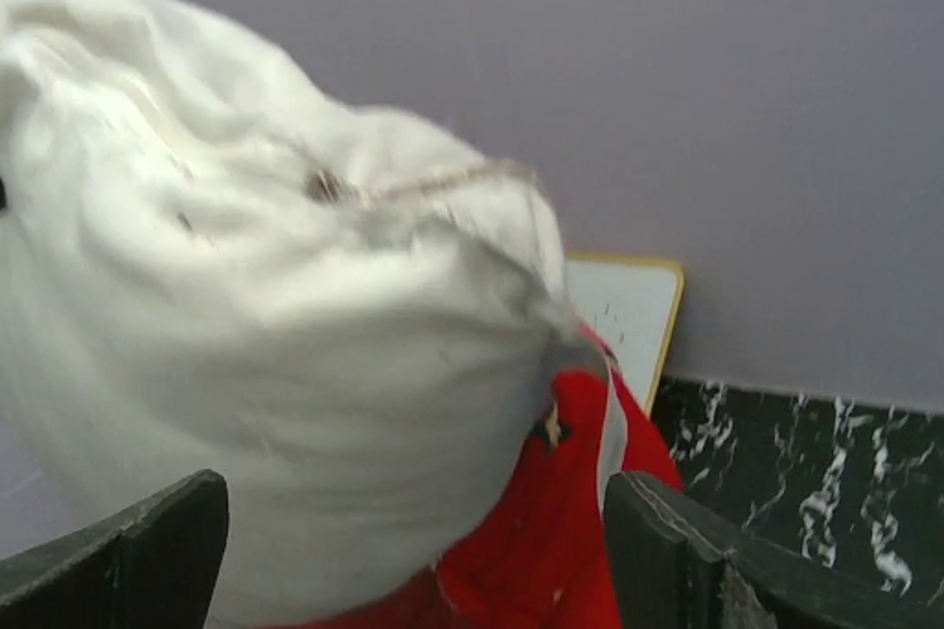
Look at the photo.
Q1. So how far away from us is the pillow seen at 216,322 in this picture?
A1. Approx. 18.2 centimetres

Q2. Would the gripper have to move left or right to meet the pillow seen at 216,322?
A2. Left

